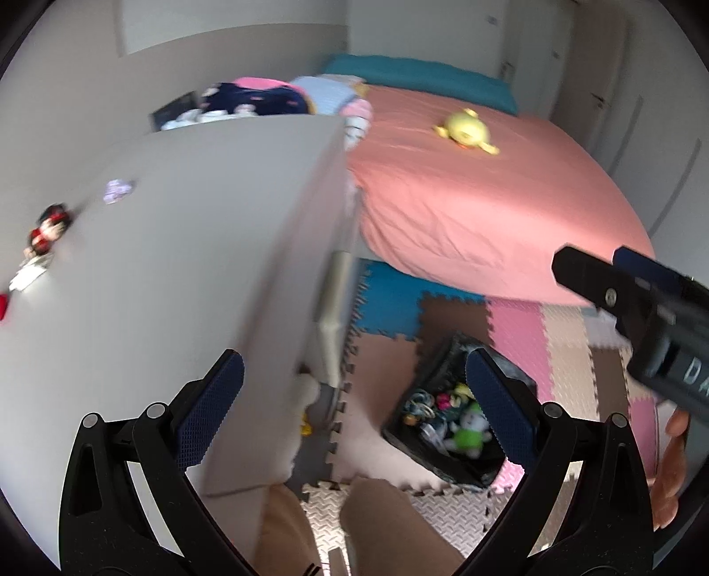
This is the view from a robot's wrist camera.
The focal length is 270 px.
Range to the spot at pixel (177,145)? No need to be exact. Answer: approx. 35 cm
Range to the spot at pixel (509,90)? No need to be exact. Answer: approx. 141 cm
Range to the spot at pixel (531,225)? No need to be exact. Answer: approx. 76 cm
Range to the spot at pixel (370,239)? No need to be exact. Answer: approx. 92 cm
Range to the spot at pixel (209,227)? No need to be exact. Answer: approx. 22 cm
